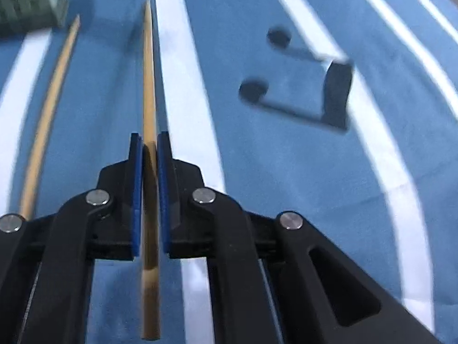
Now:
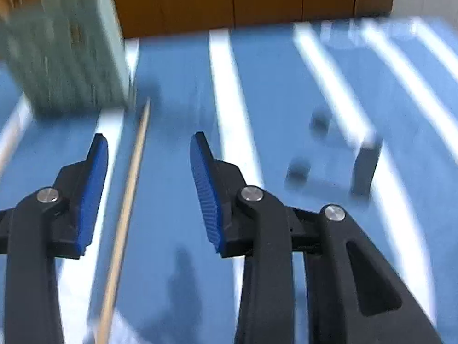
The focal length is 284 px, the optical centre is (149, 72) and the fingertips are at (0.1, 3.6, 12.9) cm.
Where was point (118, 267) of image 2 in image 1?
[34, 187]
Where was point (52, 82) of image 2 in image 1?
out of view
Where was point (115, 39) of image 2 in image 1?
out of view
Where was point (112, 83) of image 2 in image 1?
out of view
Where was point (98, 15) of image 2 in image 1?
out of view
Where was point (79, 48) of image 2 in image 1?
out of view
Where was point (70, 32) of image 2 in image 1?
out of view
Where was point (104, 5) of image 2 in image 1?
out of view
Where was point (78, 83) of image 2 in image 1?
[3, 1]
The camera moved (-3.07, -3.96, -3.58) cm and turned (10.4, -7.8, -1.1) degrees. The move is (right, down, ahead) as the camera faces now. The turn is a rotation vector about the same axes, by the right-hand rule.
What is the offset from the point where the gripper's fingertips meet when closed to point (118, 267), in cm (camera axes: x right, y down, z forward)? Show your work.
Same point in image 1: (34, 187)
Lens distortion: too large to triangulate
Estimated depth ~ 17.9 cm
Right of the camera ~ -2.3 cm
Down from the camera ~ 14.8 cm
From the fingertips = (right, down, depth) - fingertips = (-2.3, 14.8, 17.9) - (0.1, 3.6, 12.9) = (-2.4, 11.2, 5.0) cm
Would closing now pinch that exact spot? no
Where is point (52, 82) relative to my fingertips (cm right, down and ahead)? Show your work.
Same point in image 1: out of view, so can't triangulate
Estimated depth ~ 29.7 cm
Right of the camera ~ -10.6 cm
Down from the camera ~ 1.1 cm
From the fingertips = (right, down, depth) - fingertips = (-10.6, 1.1, 29.7) - (0.1, 3.6, 12.9) = (-10.7, -2.5, 16.8) cm
Would closing now pinch that exact spot? no
